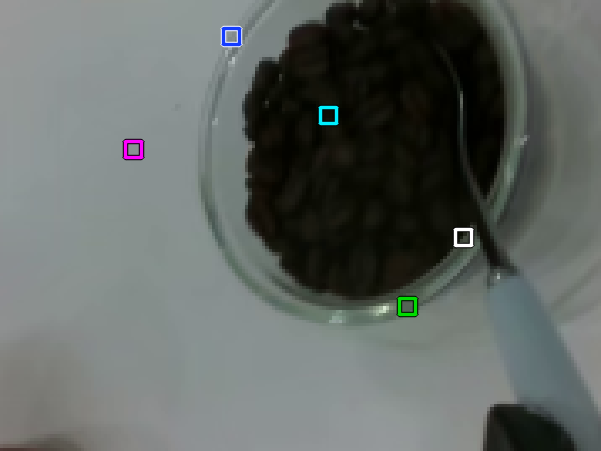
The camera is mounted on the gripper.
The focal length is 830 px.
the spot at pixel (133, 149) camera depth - 0.35 m
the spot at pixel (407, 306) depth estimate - 0.18 m
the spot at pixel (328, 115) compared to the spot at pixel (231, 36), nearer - The spot at pixel (328, 115)
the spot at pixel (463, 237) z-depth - 0.18 m
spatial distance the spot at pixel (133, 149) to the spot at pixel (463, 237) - 0.20 m
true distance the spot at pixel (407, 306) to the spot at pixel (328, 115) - 0.05 m
